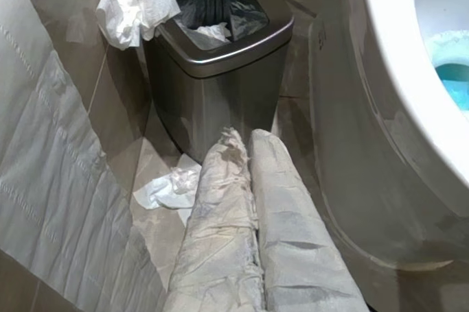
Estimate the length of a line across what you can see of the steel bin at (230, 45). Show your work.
Physical size: about 22.0 cm
Edge pixels: (146, 62), (292, 33)
Size in the image = sqrt((292 - 146)^2 + (62 - 33)^2) = 149 px
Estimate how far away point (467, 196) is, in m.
0.348
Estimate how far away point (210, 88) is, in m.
0.630
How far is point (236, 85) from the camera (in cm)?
63.8
